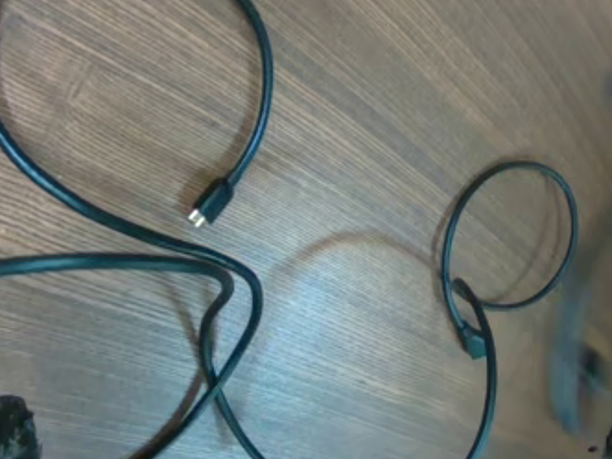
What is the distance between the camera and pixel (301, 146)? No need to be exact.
approximately 34 cm
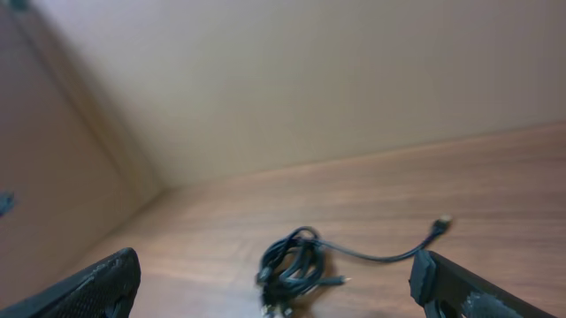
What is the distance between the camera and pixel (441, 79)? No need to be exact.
approximately 52 cm
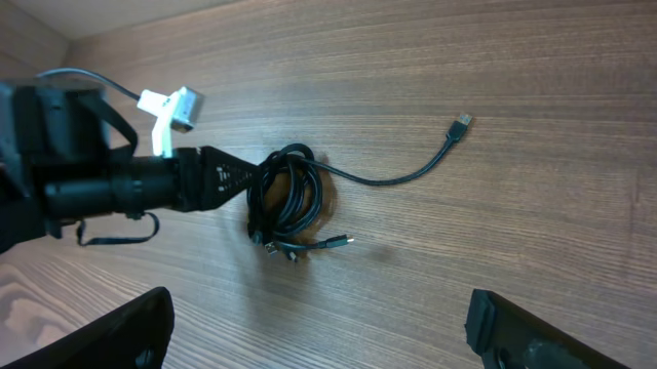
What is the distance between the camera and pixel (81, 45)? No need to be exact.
approximately 82 cm
